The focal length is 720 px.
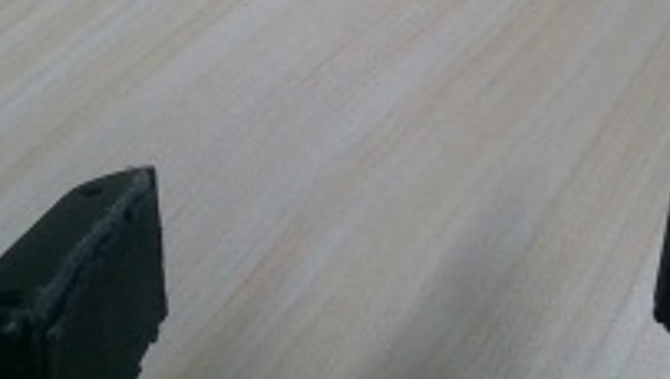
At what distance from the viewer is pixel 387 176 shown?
0.495 ft

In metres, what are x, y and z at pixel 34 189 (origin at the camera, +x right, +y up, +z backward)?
(-0.057, 0.000, -0.137)

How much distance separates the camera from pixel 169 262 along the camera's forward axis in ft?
0.442

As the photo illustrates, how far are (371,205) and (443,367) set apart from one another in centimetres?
3.5

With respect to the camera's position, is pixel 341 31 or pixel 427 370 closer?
pixel 427 370

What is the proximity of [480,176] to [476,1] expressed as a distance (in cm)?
5.1

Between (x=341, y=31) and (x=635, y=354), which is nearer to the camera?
(x=635, y=354)

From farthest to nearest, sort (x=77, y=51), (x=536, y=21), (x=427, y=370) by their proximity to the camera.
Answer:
(x=536, y=21), (x=77, y=51), (x=427, y=370)

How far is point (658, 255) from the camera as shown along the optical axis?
5.99 inches

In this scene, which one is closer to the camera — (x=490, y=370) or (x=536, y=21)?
(x=490, y=370)

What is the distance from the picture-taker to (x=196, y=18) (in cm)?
16.2

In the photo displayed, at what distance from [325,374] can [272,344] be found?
0.036ft

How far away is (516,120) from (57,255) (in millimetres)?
118

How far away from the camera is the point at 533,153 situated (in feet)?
0.523

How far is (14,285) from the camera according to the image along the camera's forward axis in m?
0.064

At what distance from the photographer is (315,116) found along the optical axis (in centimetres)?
15.5

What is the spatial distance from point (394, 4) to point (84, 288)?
0.125m

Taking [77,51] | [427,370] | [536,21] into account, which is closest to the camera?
[427,370]

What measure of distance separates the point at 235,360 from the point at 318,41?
75mm

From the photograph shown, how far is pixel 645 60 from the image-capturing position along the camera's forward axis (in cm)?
17.8

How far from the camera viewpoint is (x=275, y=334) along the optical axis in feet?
0.431

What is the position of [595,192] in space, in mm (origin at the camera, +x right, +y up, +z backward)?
(58, -1, -157)

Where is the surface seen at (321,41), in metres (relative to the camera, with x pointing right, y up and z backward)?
(-0.003, 0.034, -0.164)
